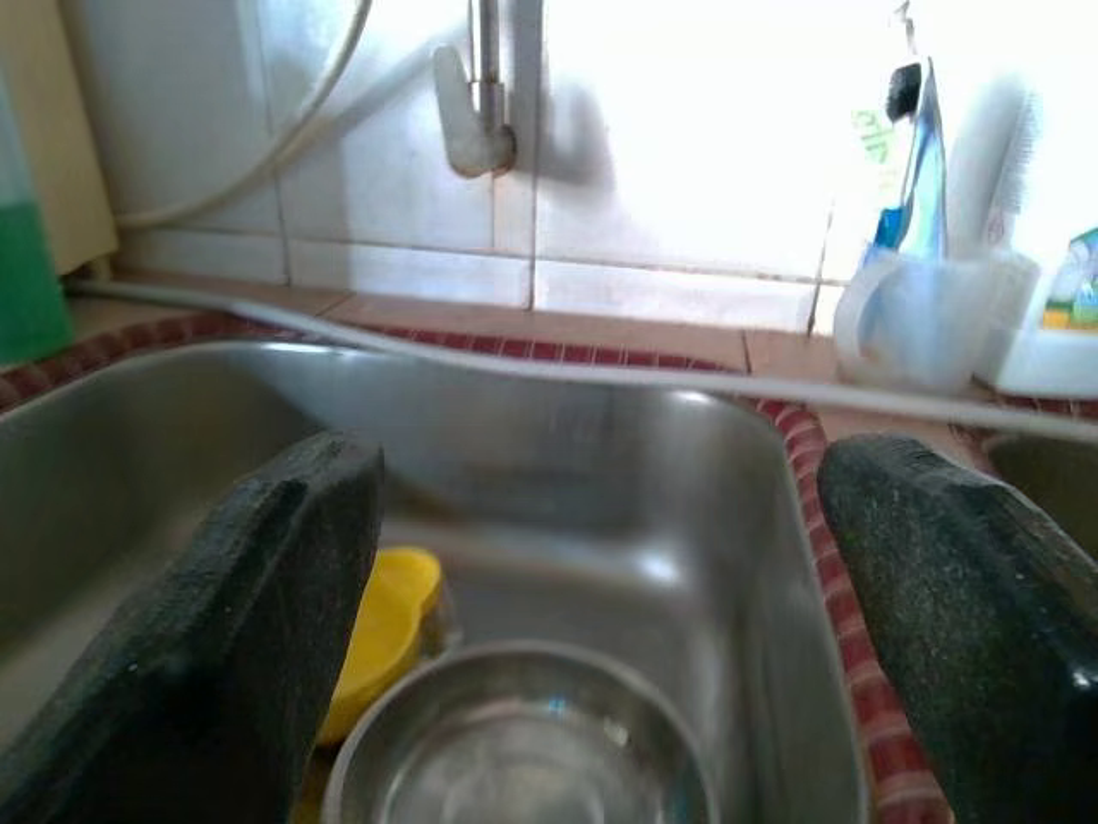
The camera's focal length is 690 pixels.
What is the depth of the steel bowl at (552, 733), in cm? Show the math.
Actual span: about 15.4 cm
Edges: (354, 733), (687, 733)
Span in pixels = 687 - 354 = 333 px
Distance from the camera = focal length * actual span / span in pixels = 690 * 15.4 / 333 = 31.9 cm
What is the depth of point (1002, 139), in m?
0.392
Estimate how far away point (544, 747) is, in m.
0.337
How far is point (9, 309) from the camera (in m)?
0.357
